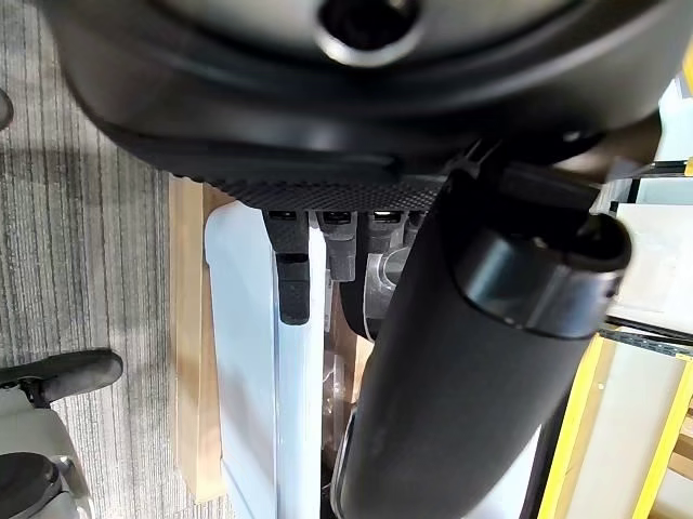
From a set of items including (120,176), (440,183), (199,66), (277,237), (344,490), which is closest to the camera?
(199,66)

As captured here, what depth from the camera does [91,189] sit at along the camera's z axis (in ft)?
1.618

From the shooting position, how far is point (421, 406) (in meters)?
0.070

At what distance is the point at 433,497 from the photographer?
0.258 feet

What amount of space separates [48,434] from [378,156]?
52.4 cm

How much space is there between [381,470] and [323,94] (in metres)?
0.083

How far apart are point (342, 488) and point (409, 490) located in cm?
2.8

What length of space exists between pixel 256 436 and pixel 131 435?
45.0 centimetres

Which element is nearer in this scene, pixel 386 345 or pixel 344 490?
pixel 386 345

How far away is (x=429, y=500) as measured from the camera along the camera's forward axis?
0.260ft

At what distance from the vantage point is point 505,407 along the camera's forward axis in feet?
0.209

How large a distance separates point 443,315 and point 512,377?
17mm

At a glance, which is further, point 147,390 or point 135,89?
point 147,390

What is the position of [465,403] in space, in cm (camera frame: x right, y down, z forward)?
(2.0, 2.6, 6.5)

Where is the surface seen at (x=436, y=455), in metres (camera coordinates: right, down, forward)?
(0.016, 0.041, 0.073)

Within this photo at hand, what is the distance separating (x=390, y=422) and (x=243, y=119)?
0.070 meters

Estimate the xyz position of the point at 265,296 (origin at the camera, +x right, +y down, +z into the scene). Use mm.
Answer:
(-72, 18, 243)

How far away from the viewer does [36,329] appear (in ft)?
1.608

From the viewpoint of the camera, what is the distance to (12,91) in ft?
1.398

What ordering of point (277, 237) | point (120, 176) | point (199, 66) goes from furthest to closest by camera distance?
point (120, 176) > point (277, 237) > point (199, 66)

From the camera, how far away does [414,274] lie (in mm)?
67

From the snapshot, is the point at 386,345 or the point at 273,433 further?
the point at 273,433

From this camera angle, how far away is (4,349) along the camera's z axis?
1.549ft
